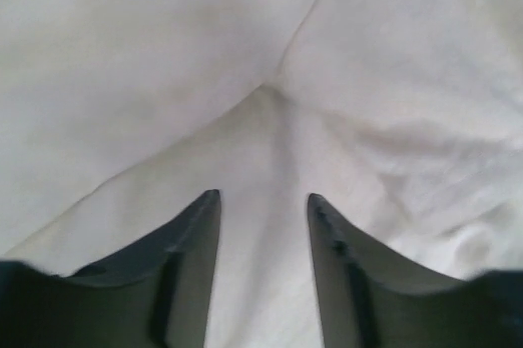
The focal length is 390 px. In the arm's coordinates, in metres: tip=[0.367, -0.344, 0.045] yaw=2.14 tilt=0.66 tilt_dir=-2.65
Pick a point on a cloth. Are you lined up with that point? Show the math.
Cloth: at (382, 61)
Going straight down, the gripper lands at: (261, 182)
Error right in the picture ≈ 0.051 m
Error up in the picture ≈ 0.054 m
Picture right, in the arm's axes = (cos(yaw), sin(yaw)) = (cos(2.14), sin(2.14)) = (-0.539, 0.842)
Picture up, in the arm's axes = (-sin(yaw), cos(yaw)) = (-0.842, -0.539)
Move = error right * picture right + error up * picture up = 0.051 * (-0.539, 0.842) + 0.054 * (-0.842, -0.539) = (-0.073, 0.014) m
Goal = tip + move = (0.367, -0.344) + (-0.073, 0.014) = (0.294, -0.330) m
Length of the move = sqrt((-0.073)^2 + 0.014^2) = 0.074 m
Lined up (within 0.02 m)? 0.074 >= 0.02, so no
